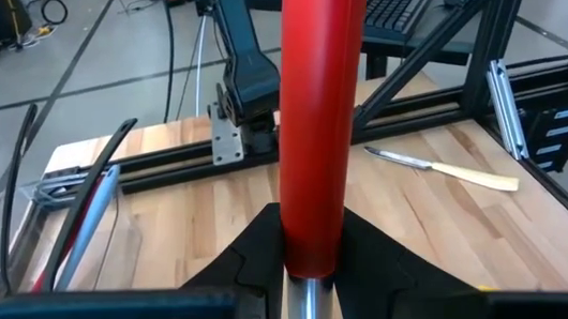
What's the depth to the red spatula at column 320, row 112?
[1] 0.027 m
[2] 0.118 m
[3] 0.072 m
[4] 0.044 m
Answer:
[3]
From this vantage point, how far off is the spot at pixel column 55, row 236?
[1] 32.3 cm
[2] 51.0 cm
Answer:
[2]
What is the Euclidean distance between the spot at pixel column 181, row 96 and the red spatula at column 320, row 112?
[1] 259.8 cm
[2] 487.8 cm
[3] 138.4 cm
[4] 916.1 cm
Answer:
[1]
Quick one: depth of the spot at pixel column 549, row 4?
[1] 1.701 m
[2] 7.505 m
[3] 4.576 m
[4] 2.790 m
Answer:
[4]
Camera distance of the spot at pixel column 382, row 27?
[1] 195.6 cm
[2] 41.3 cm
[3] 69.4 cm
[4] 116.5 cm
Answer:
[3]
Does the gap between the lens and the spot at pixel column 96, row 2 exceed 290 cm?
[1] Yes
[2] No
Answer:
[1]
